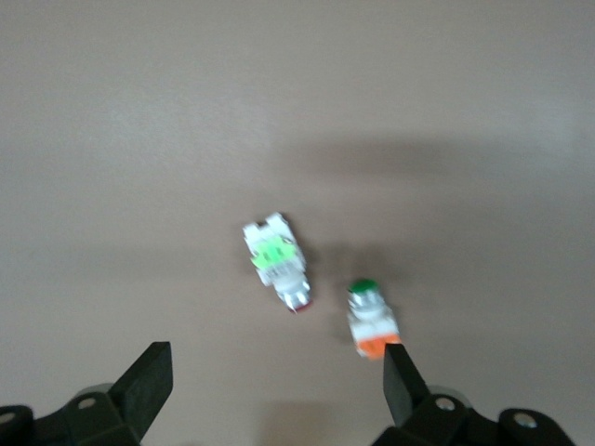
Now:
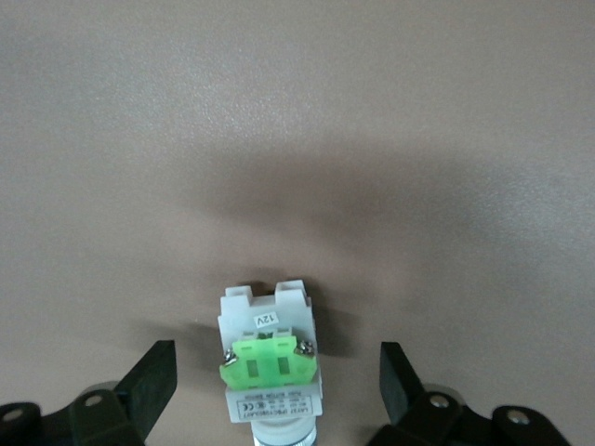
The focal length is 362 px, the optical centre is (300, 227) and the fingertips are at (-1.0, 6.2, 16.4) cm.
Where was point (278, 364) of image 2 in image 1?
[276, 251]
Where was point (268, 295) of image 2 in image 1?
[265, 224]
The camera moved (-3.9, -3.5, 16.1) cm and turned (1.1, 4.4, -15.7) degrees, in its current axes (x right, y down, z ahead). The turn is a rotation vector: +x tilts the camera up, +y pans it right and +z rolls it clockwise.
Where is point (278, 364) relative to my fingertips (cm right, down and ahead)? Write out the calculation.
Match in image 1: (276, 251)
Lens distortion: small
With the camera's turn undone = (276, 251) rotated by (-1.1, -4.4, 15.7) degrees = (242, 247)
Shift in y = 247 - 364 = -117 px
Pixels from centre = 247 - 227 = 20 px
Depth = (focal length * move down - pixels from centre * move ahead) / shift = (362 * (-3.5) - 20 * 16.1) / (-117) = (-1267 - 322) / (-117) = -1589 / (-117) = 13.6 cm
Right of the camera = (x - centre x) * depth / focal length = (278 - 300) * 13.6 / 362 = -0.8 cm
Down from the camera = (y - centre y) * depth / focal length = (364 - 227) * 13.6 / 362 = 5.1 cm
Offset = (right, down, depth) - fingertips = (-0.8, 5.1, 13.6) - (-1.0, 6.2, 16.4) = (0.2, -1.1, -2.8) cm
Between the fingers? maybe
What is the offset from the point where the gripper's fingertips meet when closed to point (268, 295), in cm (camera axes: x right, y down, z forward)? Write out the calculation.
Match in image 1: (265, 224)
Lens distortion: small
With the camera's turn undone = (265, 224) rotated by (-1.1, -4.4, 15.7) degrees = (238, 218)
Shift in y = 218 - 295 = -77 px
Pixels from centre = 218 - 227 = -9 px
Depth = (focal length * move down - pixels from centre * move ahead) / shift = (362 * (-3.5) - (-9) * 16.1) / (-77) = (-1267 - (-144.9)) / (-77) = -1122.1 / (-77) = 14.6 cm
Right of the camera = (x - centre x) * depth / focal length = (268 - 300) * 14.6 / 362 = -1.3 cm
Down from the camera = (y - centre y) * depth / focal length = (295 - 227) * 14.6 / 362 = 2.7 cm
Offset = (right, down, depth) - fingertips = (-1.3, 2.7, 14.6) - (-1.0, 6.2, 16.4) = (-0.3, -3.5, -1.8) cm
Between the fingers? no
